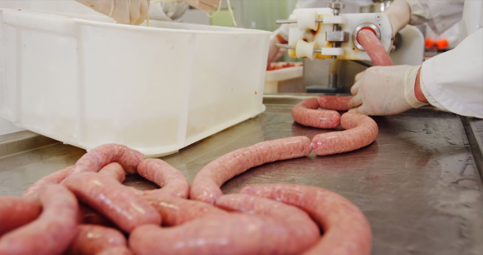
The sausage link at <243, 163> sits 71.8 centimetres from the camera.
The estimated distance from the sausage link at <243, 163> to the point at <179, 142> is 11.2 centimetres.
From the viewpoint of this photo, the point at <179, 142> is 78.5 centimetres away.
The point at <172, 45> is at a depth of 73.7 centimetres.
The point at <151, 124> is at a depth of 75.3 centimetres.
In camera coordinates, the point at <141, 38> has a depth of 71.3 centimetres.
